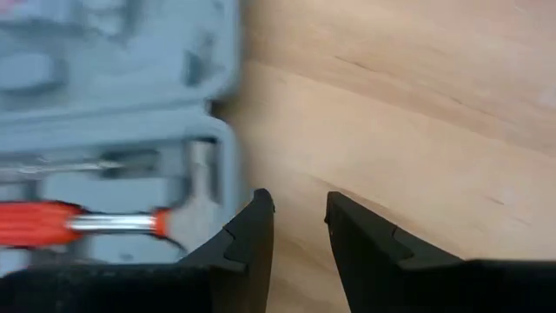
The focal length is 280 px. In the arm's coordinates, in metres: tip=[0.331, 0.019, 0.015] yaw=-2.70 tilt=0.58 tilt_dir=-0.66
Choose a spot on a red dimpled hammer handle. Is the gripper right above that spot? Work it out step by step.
Red dimpled hammer handle: pixel (33, 221)
Going straight down, the gripper lands at: (313, 204)
Gap right in the picture ≈ -0.139 m
Gap up in the picture ≈ -0.009 m
Picture right, in the arm's axes = (cos(yaw), sin(yaw)) = (cos(-2.70), sin(-2.70)) = (-0.904, -0.427)
Picture up, in the arm's axes = (-sin(yaw), cos(yaw)) = (0.427, -0.904)
Move = gap right × picture right + gap up × picture up = -0.139 × (-0.904, -0.427) + (-0.009) × (0.427, -0.904) = (0.122, 0.067) m
New position = tip + move = (0.331, 0.019) + (0.122, 0.067) = (0.453, 0.086) m
Length of the move = √(0.122² + 0.067²) = 0.139 m
Lined up (within 0.02 m)? 0.139 ≥ 0.02, so no
